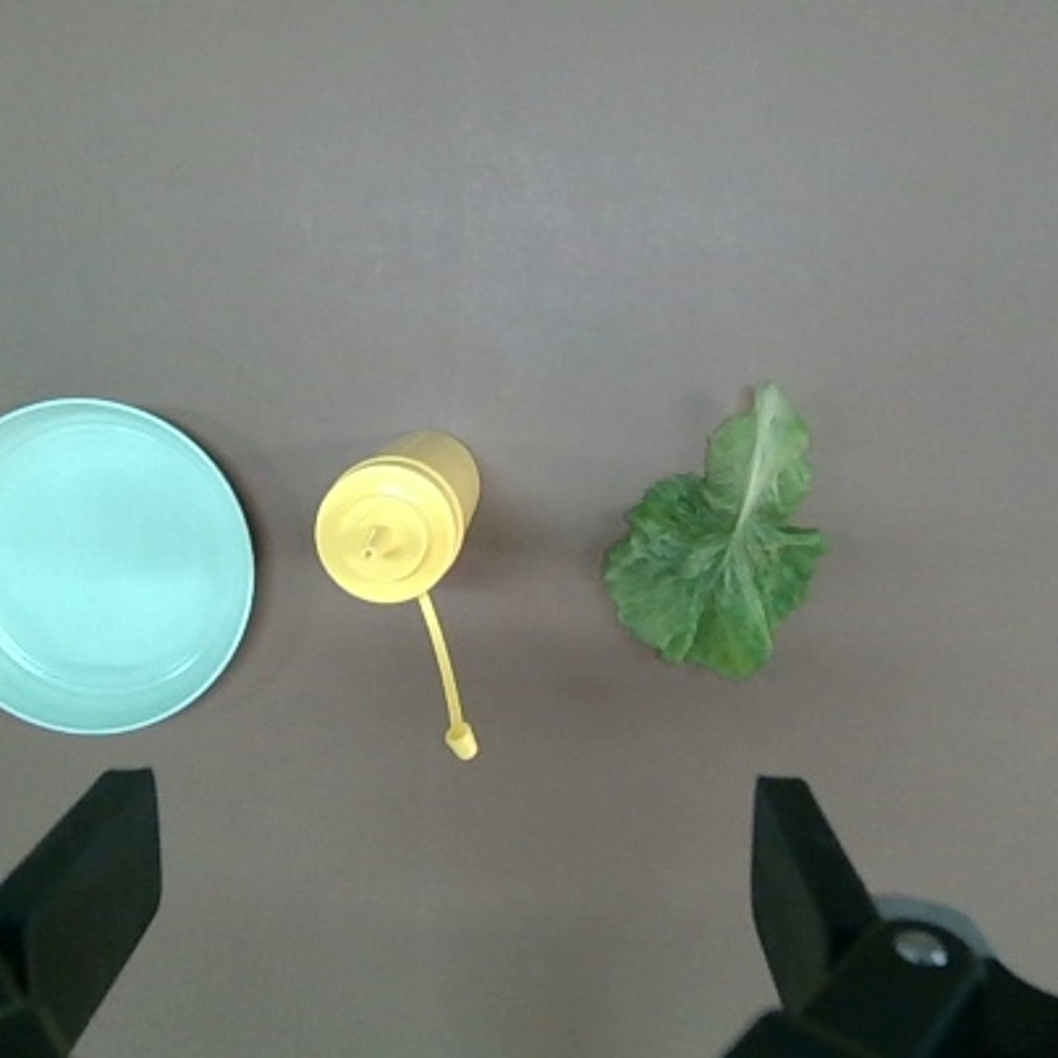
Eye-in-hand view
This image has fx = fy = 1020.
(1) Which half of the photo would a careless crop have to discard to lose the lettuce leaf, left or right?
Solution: Right.
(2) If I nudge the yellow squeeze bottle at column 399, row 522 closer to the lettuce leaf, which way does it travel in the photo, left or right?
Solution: Right.
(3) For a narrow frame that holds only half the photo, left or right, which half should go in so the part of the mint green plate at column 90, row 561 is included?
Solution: Left.
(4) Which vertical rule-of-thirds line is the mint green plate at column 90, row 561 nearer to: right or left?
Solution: Left.
